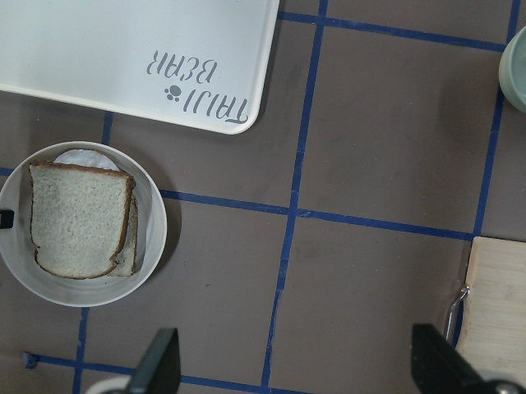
Determine the physical width of the bread at (80, 203). In cm, please. Round it. Say it as you would aloud.
=> Twelve centimetres.
Work out how far the bread at (80, 203) is from the camera's viewpoint. In cm, please. Round it. Say it as you would aloud.
=> Forty-five centimetres.
